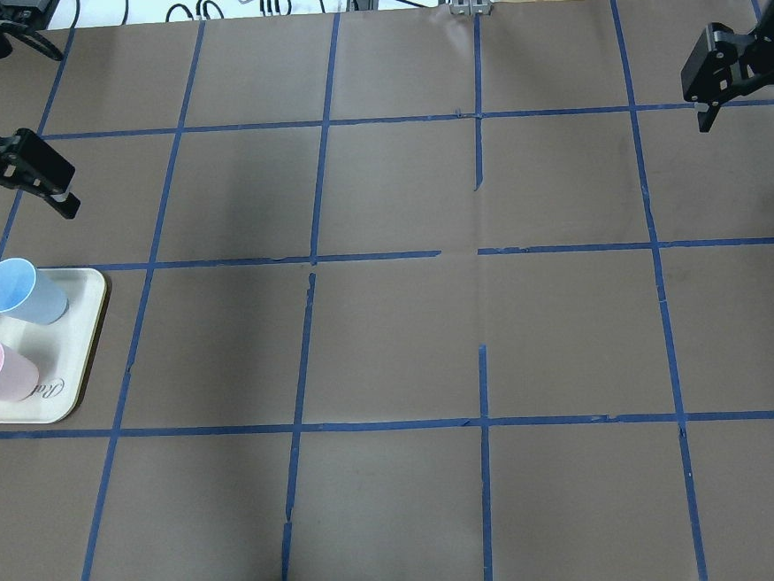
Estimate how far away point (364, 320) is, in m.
0.85
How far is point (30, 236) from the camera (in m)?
0.94
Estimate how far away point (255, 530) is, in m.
0.75
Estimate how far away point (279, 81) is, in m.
1.04
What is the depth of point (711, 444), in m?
0.76
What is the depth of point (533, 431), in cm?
77.8
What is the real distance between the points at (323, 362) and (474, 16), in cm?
63.0
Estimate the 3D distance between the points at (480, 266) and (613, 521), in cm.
36.6
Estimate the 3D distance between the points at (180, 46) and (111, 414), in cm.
63.7
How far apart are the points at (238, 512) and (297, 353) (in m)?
0.20
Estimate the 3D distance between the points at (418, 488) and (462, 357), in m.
0.17
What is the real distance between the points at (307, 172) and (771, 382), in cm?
71.7
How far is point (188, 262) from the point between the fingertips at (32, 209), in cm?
30.2
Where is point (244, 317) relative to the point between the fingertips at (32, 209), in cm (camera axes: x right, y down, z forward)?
11.4, 12.9, 26.0
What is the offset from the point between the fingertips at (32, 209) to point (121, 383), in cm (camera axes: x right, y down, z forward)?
-4.0, 21.6, 22.8
